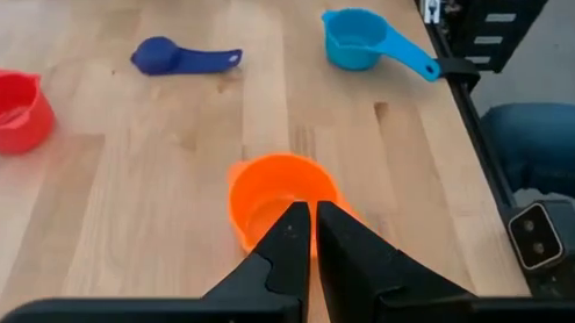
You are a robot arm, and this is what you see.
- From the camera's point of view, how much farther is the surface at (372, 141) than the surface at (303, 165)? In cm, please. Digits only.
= 7.6
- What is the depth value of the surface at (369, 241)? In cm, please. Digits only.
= 7.8
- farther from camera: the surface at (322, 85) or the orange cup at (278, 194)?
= surface at (322, 85)
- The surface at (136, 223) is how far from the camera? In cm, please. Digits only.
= 32.5
